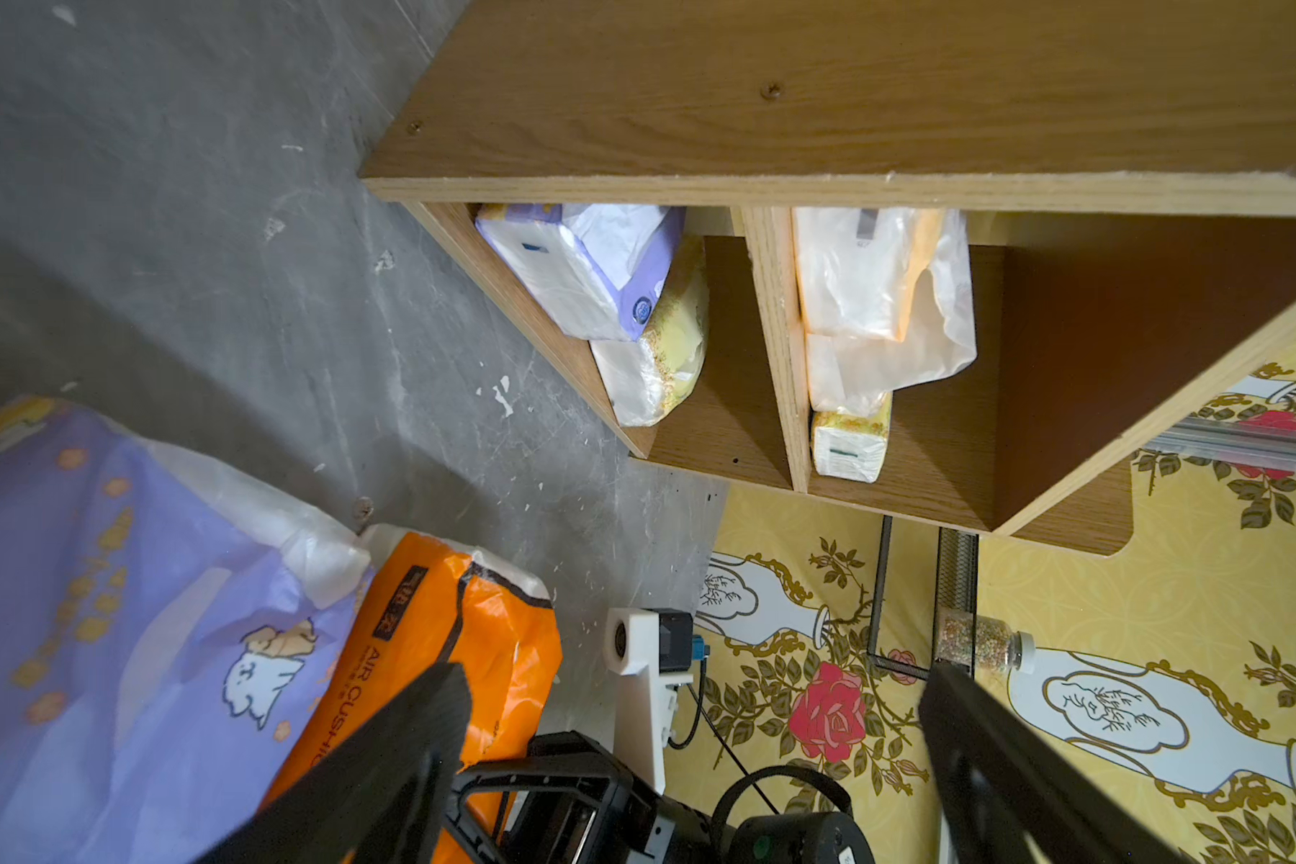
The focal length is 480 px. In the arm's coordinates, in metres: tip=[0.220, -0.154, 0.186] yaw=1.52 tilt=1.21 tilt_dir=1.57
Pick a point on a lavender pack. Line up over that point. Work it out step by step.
Lavender pack: pixel (140, 599)
Where the gripper would land: (244, 532)
Offset right in the image ≈ -0.025 m
Offset up in the image ≈ 0.002 m
Image right, in the arm's axes = (cos(yaw), sin(yaw)) = (cos(1.52), sin(1.52)) = (0.051, 0.999)
Image up, in the arm's axes = (-sin(yaw), cos(yaw)) = (-0.999, 0.051)
Move = offset right × image right + offset up × image up = -0.025 × (0.051, 0.999) + 0.002 × (-0.999, 0.051) = (-0.003, -0.025) m
Goal = tip + move = (0.220, -0.154) + (-0.003, -0.025) = (0.217, -0.179) m
Length of the move = √((-0.003)² + (-0.025)²) = 0.025 m
Lined up already (within 0.02 m)? 0.025 ≥ 0.02, so no
